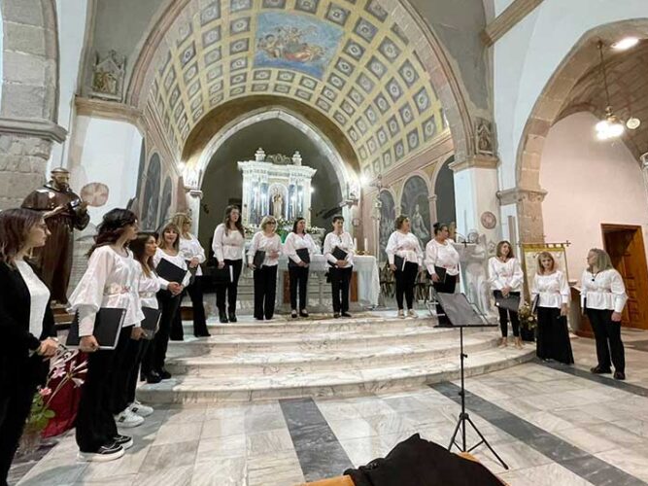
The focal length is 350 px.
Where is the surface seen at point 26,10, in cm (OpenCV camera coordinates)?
(-355, -279, 443)

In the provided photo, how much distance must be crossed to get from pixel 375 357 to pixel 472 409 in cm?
128

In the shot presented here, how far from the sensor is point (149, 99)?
7387mm

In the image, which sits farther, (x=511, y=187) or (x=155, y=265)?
(x=511, y=187)

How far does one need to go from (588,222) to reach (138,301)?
30.2 feet

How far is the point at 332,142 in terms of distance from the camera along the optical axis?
45.1 ft

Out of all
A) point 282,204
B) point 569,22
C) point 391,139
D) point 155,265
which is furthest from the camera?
point 282,204

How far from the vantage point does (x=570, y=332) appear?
6.76 metres

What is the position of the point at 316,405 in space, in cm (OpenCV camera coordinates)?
(-6, 144, 314)

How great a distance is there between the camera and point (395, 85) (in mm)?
10018

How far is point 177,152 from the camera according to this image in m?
11.0

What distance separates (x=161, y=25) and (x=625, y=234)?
1104 cm

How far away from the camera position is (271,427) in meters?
2.69

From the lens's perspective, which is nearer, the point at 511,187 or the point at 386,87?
the point at 511,187

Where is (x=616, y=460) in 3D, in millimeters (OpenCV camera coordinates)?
(1755, 1301, 2043)

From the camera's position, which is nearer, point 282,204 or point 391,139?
point 391,139

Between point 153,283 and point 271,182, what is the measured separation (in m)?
11.8

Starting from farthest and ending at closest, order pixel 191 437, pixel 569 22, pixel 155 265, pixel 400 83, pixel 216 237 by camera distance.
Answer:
pixel 400 83, pixel 569 22, pixel 216 237, pixel 155 265, pixel 191 437

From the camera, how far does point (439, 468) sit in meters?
1.16

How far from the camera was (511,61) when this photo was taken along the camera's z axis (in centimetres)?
735

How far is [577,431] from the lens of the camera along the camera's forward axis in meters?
2.45

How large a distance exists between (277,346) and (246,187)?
418 inches

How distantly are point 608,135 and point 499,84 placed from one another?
2852 mm
